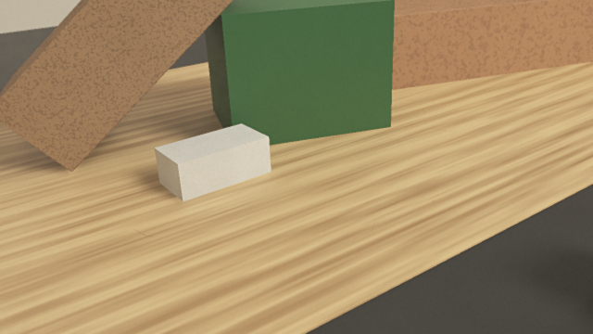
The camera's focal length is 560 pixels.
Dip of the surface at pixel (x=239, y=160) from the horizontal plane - 90°
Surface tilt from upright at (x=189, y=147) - 90°
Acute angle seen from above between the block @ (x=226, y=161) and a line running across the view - 37°
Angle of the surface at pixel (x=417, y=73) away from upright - 0°
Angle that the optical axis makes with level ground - 24°
